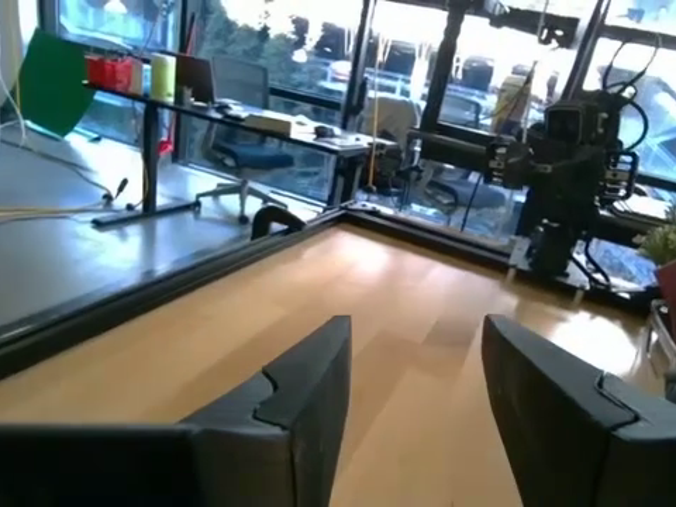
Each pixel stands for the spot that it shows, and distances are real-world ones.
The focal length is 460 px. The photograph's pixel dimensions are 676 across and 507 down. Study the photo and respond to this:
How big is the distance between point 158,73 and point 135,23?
194.7 centimetres

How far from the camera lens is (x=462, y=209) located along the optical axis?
3.132 metres

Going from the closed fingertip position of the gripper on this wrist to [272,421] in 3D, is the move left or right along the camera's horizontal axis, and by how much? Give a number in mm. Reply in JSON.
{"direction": "left", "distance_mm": 28}

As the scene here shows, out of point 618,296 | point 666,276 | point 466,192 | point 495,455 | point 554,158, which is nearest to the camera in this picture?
point 495,455

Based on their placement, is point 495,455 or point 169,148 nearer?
point 495,455

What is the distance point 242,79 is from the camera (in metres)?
3.421

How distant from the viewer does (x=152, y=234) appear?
2.978 meters

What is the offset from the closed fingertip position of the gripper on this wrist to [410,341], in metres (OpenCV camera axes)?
(0.057, 0.072, 0.364)

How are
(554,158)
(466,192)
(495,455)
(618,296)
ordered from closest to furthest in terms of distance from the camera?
1. (495,455)
2. (554,158)
3. (618,296)
4. (466,192)

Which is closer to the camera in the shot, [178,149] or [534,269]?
[534,269]

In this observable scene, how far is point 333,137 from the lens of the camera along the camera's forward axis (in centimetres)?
234.6

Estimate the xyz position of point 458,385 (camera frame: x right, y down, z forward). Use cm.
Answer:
(11.1, 12.1, 41.0)

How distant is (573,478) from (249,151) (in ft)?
11.187

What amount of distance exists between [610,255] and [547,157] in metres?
0.327

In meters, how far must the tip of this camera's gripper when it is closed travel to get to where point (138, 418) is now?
0.271

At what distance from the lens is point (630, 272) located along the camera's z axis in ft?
2.420

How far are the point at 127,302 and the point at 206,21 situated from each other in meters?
3.948

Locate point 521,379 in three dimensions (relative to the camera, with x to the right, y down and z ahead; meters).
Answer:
(0.034, 0.023, 0.080)

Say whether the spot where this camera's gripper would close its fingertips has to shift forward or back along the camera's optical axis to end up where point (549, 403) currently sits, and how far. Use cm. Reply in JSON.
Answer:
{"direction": "back", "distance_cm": 3.7}

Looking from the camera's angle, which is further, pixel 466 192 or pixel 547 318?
pixel 466 192

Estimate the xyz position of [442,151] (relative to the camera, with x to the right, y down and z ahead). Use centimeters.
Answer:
(29.1, -28.2, 124.0)

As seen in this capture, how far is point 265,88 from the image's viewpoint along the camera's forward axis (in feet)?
11.773

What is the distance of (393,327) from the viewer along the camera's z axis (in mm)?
492

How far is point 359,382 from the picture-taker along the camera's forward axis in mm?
392

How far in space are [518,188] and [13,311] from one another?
210.2 cm

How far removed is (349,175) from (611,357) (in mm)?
2223

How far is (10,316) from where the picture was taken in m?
1.937
